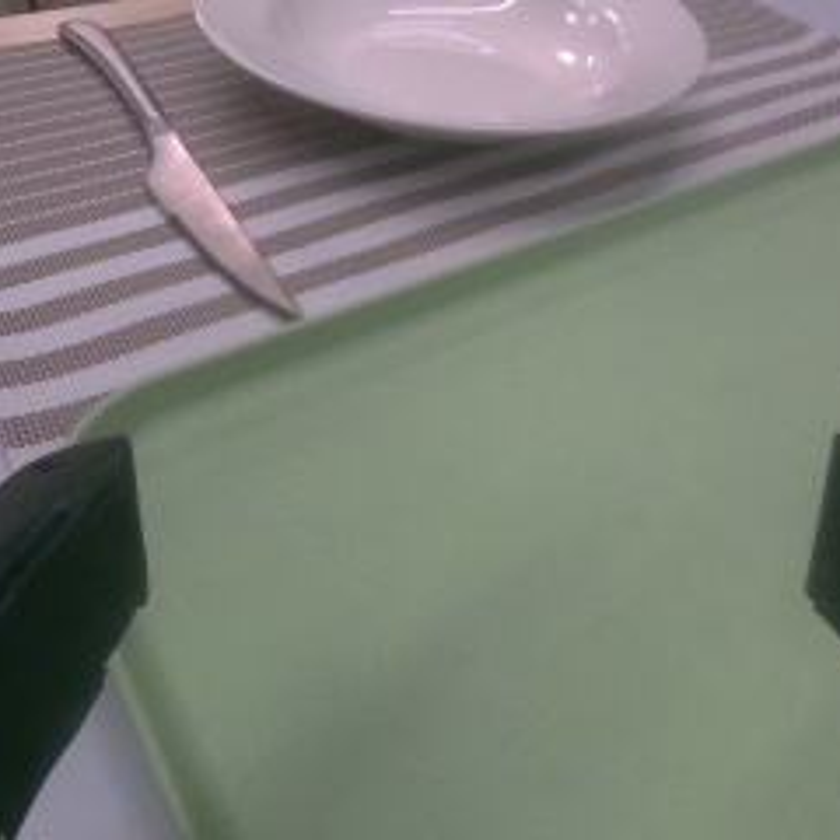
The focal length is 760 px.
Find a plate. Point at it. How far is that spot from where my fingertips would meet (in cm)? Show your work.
Where the fingertips would meet: at (467, 470), depth ≈ 11.4 cm
Plate: at (449, 61), depth ≈ 34.1 cm
Forward = object depth − fingertip depth = 34.1 − 11.4 = 22.7 cm
Right of the fingertips ≈ 1.1 cm
Down from the fingertips ≈ -16.9 cm
Distance = √(forward² + right² + down²) = √(22.7² + 1.1² + (-16.9)²) = 28.3 cm
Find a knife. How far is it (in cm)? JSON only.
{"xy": [187, 187], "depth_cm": 26.8}
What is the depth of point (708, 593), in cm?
17.6
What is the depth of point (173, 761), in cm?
14.1
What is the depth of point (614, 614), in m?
0.171
